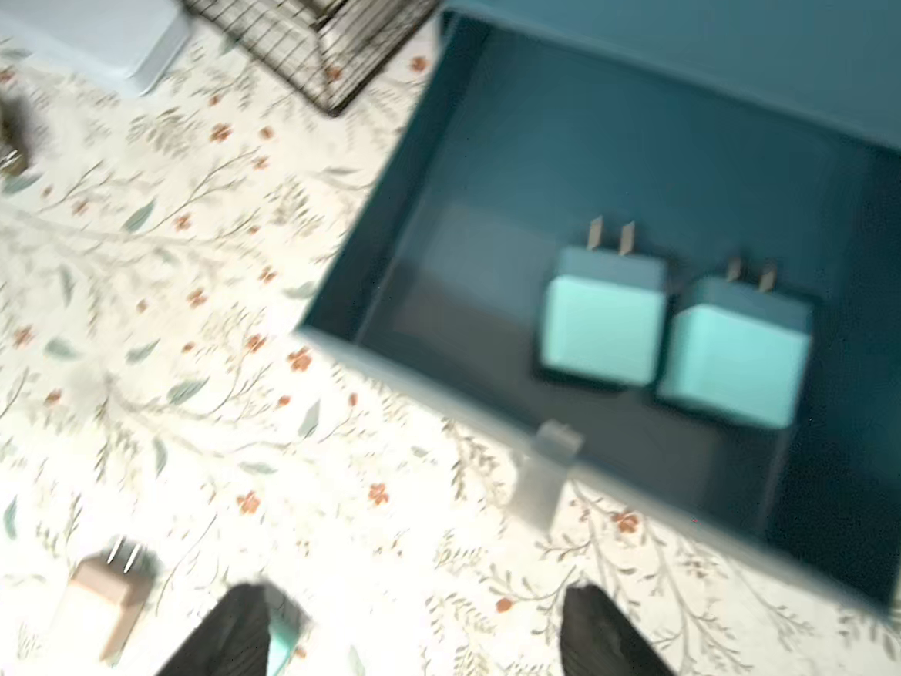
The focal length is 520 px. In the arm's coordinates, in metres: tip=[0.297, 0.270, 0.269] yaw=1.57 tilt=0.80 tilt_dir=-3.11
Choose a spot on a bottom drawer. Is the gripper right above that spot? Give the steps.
Bottom drawer: pixel (467, 216)
Spot straight below the gripper: (440, 538)
Error right in the image ≈ 0.013 m
Error up in the image ≈ 0.128 m
Image right, in the arm's axes = (cos(yaw), sin(yaw)) = (cos(1.57), sin(1.57)) = (0.001, 1.000)
Image up, in the arm's axes = (-sin(yaw), cos(yaw)) = (-1.000, 0.001)
Move = error right · image right + error up · image up = 0.013 · (0.001, 1.000) + 0.128 · (-1.000, 0.001) = (-0.128, 0.013) m
New position = tip + move = (0.297, 0.270) + (-0.128, 0.013) = (0.169, 0.283) m
Distance to move = √((-0.128)² + 0.013²) = 0.129 m
Lined up (within 0.02 m)? 0.129 ≥ 0.02, so no
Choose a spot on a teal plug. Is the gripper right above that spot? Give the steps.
Teal plug: pixel (606, 290)
Spot straight below the gripper: (440, 538)
Error right in the image ≈ 0.064 m
Error up in the image ≈ 0.089 m
Image right, in the arm's axes = (cos(yaw), sin(yaw)) = (cos(1.57), sin(1.57)) = (0.001, 1.000)
Image up, in the arm's axes = (-sin(yaw), cos(yaw)) = (-1.000, 0.001)
Move = error right · image right + error up · image up = 0.064 · (0.001, 1.000) + 0.089 · (-1.000, 0.001) = (-0.089, 0.064) m
New position = tip + move = (0.297, 0.270) + (-0.089, 0.064) = (0.208, 0.334) m
Distance to move = √((-0.089)² + 0.064²) = 0.110 m
Lined up (within 0.02 m)? 0.110 ≥ 0.02, so no
